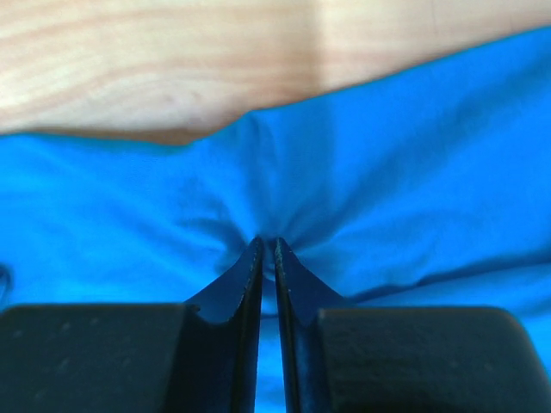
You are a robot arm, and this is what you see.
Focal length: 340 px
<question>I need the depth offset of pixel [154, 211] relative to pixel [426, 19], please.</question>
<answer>0.025 m</answer>
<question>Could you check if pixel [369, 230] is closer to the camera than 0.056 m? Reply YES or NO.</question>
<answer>NO</answer>
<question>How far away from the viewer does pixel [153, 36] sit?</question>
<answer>0.122 m</answer>
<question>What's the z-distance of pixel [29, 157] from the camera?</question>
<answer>0.135 m</answer>
